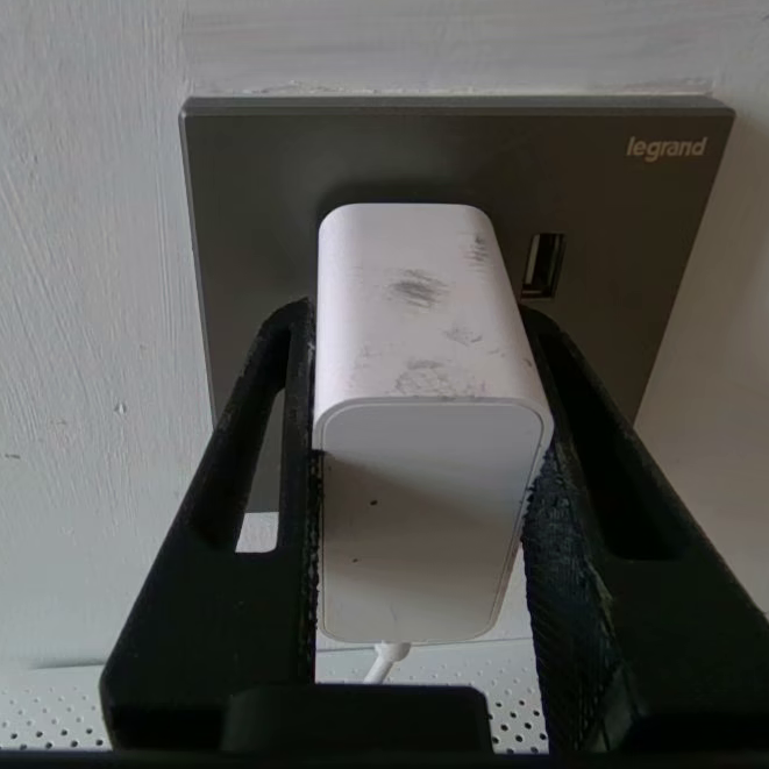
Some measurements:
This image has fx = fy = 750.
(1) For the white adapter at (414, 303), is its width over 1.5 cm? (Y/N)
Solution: Y.
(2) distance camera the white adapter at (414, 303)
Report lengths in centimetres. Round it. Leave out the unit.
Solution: 11
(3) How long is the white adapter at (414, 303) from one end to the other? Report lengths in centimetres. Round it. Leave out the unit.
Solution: 7
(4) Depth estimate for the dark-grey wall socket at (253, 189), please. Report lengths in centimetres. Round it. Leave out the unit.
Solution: 12
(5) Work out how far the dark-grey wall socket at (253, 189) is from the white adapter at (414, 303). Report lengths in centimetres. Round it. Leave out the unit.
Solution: 4
